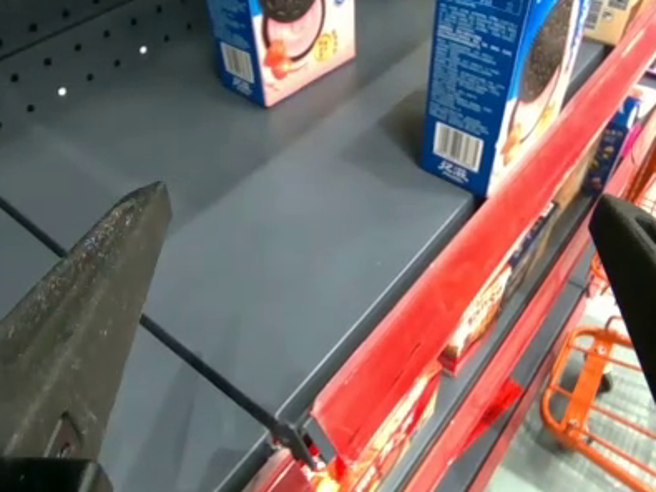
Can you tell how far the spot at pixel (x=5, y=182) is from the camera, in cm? 32.9 cm
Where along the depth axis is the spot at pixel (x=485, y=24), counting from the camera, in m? 0.256 m
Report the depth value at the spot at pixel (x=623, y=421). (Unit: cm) 104.2 cm
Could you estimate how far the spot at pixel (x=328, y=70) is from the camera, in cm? 39.2 cm
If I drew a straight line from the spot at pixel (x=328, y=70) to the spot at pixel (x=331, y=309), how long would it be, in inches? 8.0 in
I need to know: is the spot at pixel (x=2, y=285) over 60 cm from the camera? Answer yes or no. No
